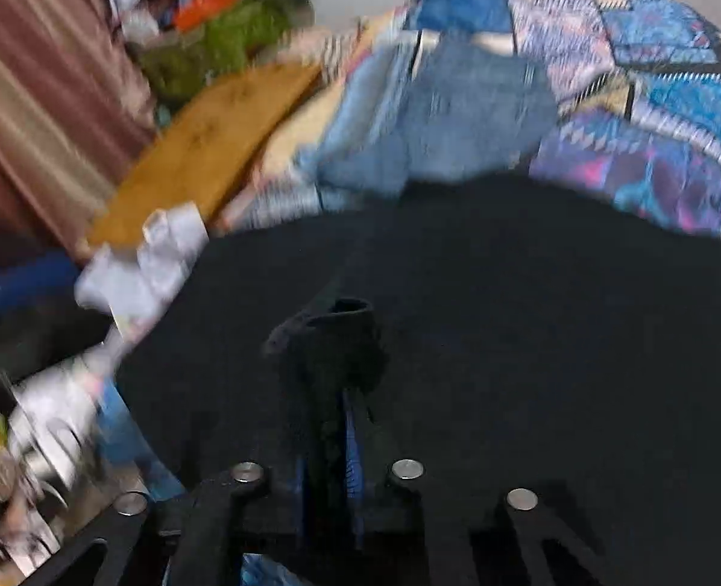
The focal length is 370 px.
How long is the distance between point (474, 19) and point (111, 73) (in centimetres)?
154.0

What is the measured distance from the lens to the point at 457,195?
21.4 centimetres

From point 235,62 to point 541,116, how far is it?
1.26 meters

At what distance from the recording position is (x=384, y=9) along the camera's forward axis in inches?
47.40

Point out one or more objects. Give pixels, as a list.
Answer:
- black pants (536, 332)

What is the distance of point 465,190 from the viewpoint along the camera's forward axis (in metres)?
0.21

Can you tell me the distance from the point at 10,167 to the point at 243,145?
1.15 meters

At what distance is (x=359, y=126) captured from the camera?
455mm

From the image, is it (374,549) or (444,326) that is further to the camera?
(444,326)

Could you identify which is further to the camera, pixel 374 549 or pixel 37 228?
pixel 37 228

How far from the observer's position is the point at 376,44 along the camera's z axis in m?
0.52

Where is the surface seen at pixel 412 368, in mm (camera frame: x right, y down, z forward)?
(20, 29, 141)

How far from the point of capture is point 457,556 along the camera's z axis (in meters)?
0.05

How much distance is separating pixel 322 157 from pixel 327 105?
0.14 m

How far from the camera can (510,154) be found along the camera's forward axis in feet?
1.04

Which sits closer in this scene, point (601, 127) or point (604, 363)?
point (604, 363)

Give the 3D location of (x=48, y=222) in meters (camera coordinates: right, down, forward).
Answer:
(-1.156, -0.286, 1.025)

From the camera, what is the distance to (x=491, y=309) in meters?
0.15
